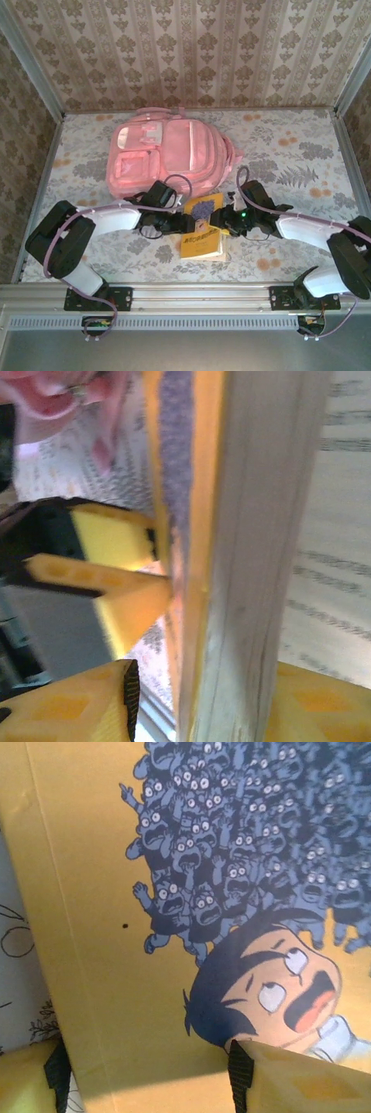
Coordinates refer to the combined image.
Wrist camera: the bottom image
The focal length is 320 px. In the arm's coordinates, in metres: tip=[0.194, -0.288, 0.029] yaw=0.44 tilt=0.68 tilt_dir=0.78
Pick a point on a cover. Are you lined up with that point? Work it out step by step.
Cover: at (166, 865)
Going straight down, the gripper lands at: (150, 1055)
Error right in the image ~ 0.004 m
Error up in the image ~ 0.055 m
Image right, in the arm's axes = (cos(yaw), sin(yaw)) = (cos(0.44), sin(0.44)) = (0.905, 0.426)
Image up, in the arm's axes = (-sin(yaw), cos(yaw)) = (-0.426, 0.905)
Move = error right * image right + error up * image up = 0.004 * (0.905, 0.426) + 0.055 * (-0.426, 0.905) = (-0.020, 0.051) m
Target = tip + move = (0.194, -0.288) + (-0.020, 0.051) = (0.174, -0.237) m
Distance to move = sqrt((-0.020)**2 + 0.051**2) = 0.055 m
Lined up (within 0.02 m)? 0.055 >= 0.02, so no
